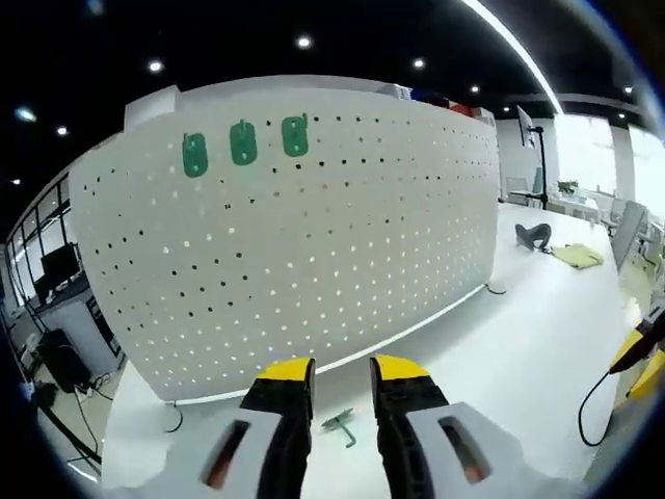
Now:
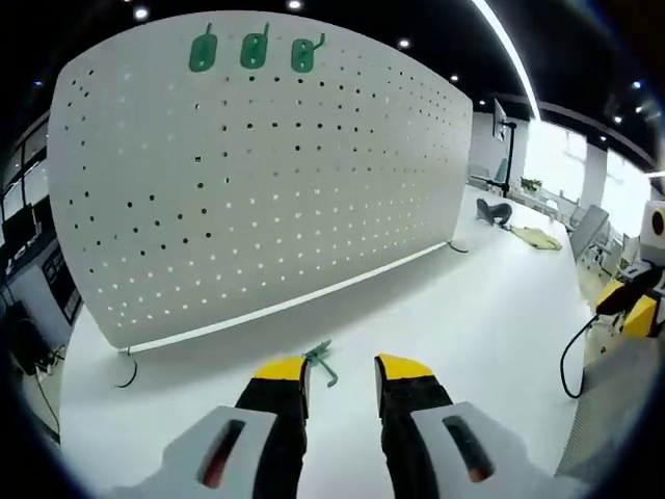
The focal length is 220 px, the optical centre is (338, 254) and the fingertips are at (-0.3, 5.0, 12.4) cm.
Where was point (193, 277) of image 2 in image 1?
[222, 339]
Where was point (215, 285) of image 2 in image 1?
[243, 345]
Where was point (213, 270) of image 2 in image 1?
[239, 333]
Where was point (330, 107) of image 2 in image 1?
[336, 187]
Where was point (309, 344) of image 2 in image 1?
[334, 411]
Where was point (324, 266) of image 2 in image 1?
[350, 323]
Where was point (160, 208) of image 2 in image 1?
[183, 281]
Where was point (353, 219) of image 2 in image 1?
[376, 278]
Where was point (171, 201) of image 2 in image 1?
[192, 275]
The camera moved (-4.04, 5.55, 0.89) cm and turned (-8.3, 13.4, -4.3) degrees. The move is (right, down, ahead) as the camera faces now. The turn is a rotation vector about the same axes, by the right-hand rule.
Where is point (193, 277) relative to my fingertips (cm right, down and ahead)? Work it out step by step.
Match in image 1: (222, 339)
Lens distortion: too large to triangulate
Depth ≈ 20.0 cm
Right of the camera ≈ -15.7 cm
Down from the camera ≈ 2.4 cm
From the fingertips = (right, down, depth) − fingertips = (-15.7, 2.4, 20.0) − (-0.3, 5.0, 12.4) = (-15.4, -2.6, 7.6) cm
Between the fingers? no
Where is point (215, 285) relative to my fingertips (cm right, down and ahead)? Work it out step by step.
Match in image 1: (243, 345)
Lens distortion: too large to triangulate
Depth ≈ 22.1 cm
Right of the camera ≈ -14.0 cm
Down from the camera ≈ 3.5 cm
From the fingertips = (right, down, depth) − fingertips = (-14.0, 3.5, 22.1) − (-0.3, 5.0, 12.4) = (-13.7, -1.5, 9.7) cm
Between the fingers? no
